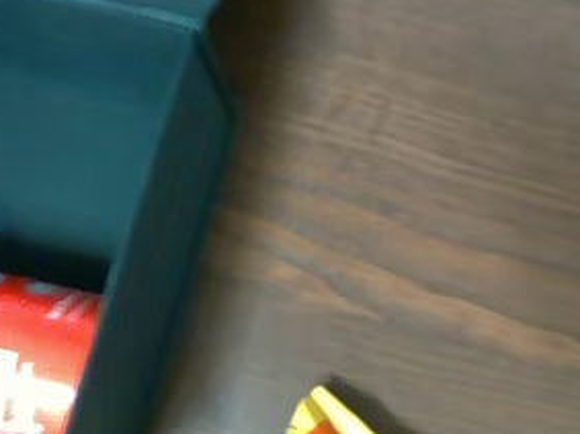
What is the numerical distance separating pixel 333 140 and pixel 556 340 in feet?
0.48

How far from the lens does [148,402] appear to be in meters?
0.30

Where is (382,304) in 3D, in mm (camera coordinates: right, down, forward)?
(44, 42, 313)

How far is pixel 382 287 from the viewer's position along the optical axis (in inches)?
12.39

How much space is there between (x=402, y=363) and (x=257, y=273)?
0.08 meters

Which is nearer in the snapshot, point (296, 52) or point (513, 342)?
point (513, 342)

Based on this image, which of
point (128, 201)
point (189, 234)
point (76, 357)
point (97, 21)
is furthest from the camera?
point (128, 201)

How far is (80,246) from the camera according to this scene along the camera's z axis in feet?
1.08

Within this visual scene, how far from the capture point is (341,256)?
32.1cm

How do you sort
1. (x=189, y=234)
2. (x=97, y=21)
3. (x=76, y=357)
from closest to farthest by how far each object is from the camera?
1. (x=76, y=357)
2. (x=97, y=21)
3. (x=189, y=234)

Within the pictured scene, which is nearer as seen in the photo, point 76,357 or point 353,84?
point 76,357

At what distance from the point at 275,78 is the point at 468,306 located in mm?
150

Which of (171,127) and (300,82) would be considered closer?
(171,127)

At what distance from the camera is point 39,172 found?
1.124ft

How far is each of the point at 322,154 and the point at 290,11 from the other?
81 mm

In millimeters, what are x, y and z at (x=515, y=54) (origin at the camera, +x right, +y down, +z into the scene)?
(118, -85, 342)

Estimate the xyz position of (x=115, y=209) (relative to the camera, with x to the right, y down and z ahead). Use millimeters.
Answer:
(-81, -3, 334)

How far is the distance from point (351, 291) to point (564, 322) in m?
0.10

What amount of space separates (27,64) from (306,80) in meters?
0.14

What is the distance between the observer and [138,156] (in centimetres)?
34.0

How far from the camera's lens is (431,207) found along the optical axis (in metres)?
0.32

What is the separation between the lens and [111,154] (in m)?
0.34

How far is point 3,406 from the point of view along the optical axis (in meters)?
0.25
